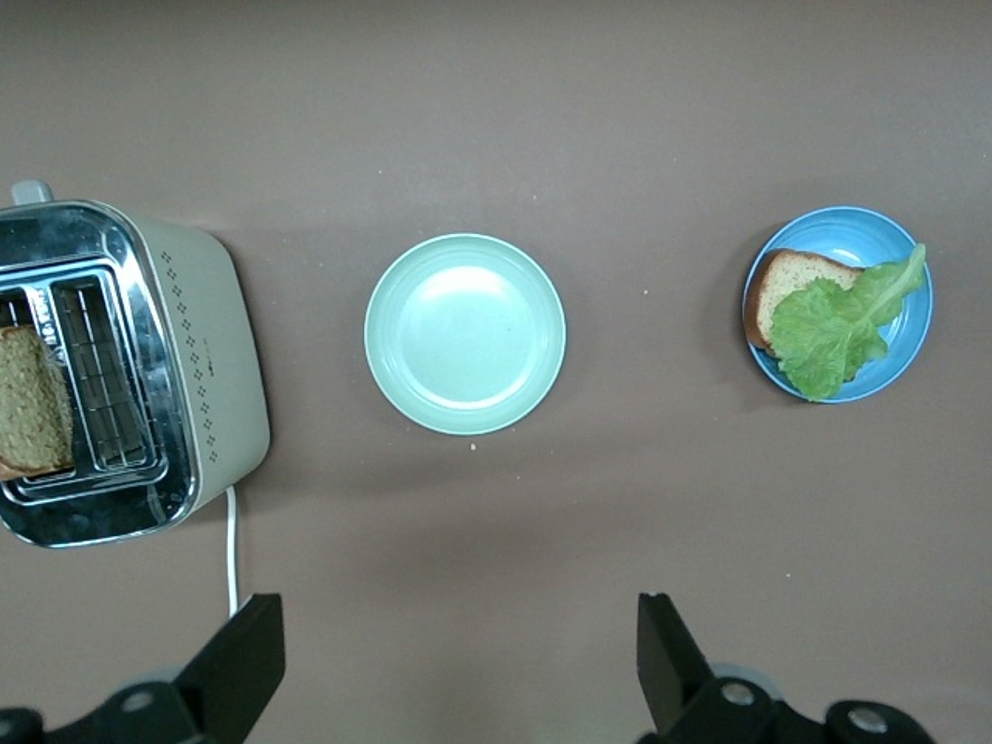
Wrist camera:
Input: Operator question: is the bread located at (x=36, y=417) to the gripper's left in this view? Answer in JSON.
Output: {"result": true}
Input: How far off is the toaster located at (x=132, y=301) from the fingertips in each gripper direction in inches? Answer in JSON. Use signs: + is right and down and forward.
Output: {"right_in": -9.9, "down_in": -3.7, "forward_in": 10.5}
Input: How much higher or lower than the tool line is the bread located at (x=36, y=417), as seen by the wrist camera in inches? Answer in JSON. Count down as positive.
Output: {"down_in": -0.4}
